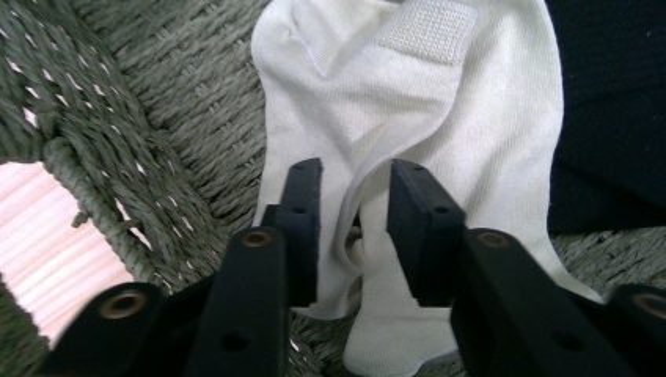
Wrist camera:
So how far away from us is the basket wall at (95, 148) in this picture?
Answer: I'd estimate 10.8 centimeters.
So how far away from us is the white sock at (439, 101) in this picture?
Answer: I'd estimate 11.3 centimeters.
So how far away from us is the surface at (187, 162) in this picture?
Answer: I'd estimate 15.8 centimeters.
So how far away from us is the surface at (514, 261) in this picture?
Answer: I'd estimate 6.7 centimeters.
